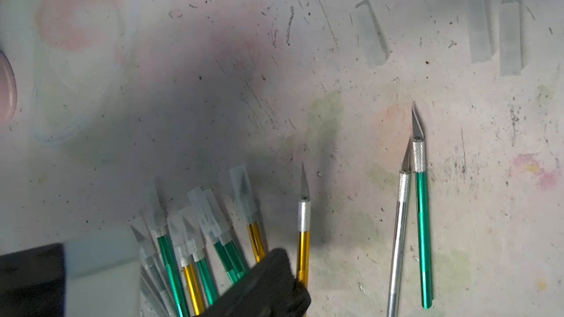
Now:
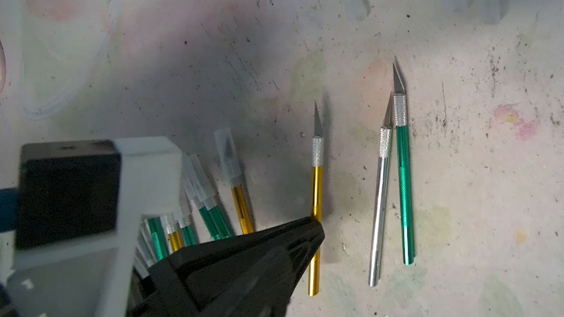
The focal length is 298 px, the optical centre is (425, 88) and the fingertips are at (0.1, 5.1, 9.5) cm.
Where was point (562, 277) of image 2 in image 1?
out of view
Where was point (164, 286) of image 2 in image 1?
out of view
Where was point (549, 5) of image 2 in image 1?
out of view
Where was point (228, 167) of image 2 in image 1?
[244, 203]
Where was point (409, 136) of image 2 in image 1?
[427, 180]
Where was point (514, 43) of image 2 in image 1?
[535, 94]
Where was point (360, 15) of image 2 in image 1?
[378, 59]
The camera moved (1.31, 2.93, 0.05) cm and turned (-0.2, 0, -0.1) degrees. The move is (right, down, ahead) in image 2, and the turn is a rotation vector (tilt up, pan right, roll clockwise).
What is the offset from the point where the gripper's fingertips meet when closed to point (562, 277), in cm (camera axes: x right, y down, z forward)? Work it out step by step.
Match in image 1: out of view, so can't triangulate
Depth by eye ≈ 19.0 cm
Right of the camera ≈ 8.7 cm
Down from the camera ≈ 11.3 cm
Offset = (right, down, depth) − fingertips = (8.7, 11.3, 19.0) − (0.1, 5.1, 9.5) = (8.6, 6.2, 9.5) cm
Between the fingers? no
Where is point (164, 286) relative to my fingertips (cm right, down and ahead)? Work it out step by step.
Match in image 1: out of view, so can't triangulate
Depth by eye ≈ 14.4 cm
Right of the camera ≈ -12.7 cm
Down from the camera ≈ 8.9 cm
Offset = (right, down, depth) − fingertips = (-12.7, 8.9, 14.4) − (0.1, 5.1, 9.5) = (-12.8, 3.8, 4.9) cm
Between the fingers? no
